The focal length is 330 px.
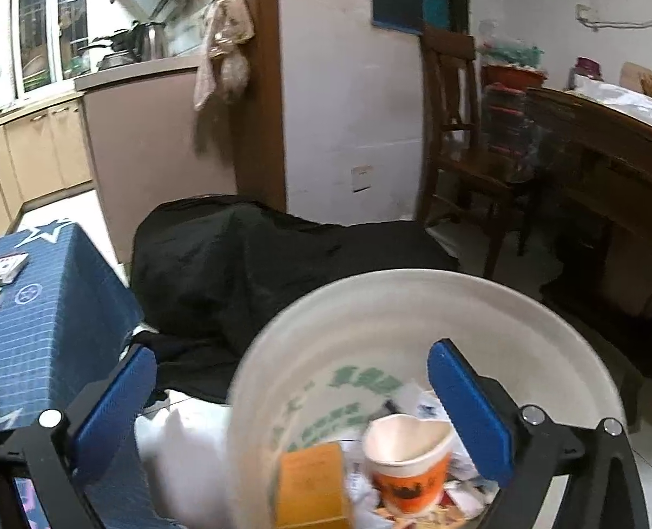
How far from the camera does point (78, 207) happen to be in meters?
1.742

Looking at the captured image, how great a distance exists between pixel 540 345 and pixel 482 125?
4.768 ft

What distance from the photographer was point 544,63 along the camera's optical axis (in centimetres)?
108.7

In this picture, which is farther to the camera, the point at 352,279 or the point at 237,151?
the point at 237,151

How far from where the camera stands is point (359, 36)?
2.881 feet

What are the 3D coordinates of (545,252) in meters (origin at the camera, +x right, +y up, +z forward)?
(1.003, 0.048, 1.268)

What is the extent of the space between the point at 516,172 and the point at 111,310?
139.4 cm

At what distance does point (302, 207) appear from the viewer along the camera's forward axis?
3.524ft

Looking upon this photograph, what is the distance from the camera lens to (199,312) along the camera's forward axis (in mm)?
775

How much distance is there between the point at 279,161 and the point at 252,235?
289 millimetres

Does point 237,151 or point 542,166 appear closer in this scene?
point 237,151

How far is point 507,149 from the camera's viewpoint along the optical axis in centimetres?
130.4

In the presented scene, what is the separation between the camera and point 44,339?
8.95 inches

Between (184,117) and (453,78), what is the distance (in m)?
1.068

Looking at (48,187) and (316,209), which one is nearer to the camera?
(316,209)

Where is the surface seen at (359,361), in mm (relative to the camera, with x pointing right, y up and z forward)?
(31, -87, 289)

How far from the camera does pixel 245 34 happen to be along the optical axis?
721 mm

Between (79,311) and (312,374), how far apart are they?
0.975ft

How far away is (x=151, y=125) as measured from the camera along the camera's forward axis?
2.950 feet

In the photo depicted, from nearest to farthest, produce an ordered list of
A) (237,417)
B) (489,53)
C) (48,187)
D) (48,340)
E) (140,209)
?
1. (237,417)
2. (48,340)
3. (140,209)
4. (489,53)
5. (48,187)

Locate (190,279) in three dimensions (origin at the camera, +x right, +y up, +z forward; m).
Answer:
(-0.321, -0.038, 0.744)

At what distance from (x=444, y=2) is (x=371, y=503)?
1947 millimetres

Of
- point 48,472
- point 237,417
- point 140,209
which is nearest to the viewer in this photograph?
point 48,472
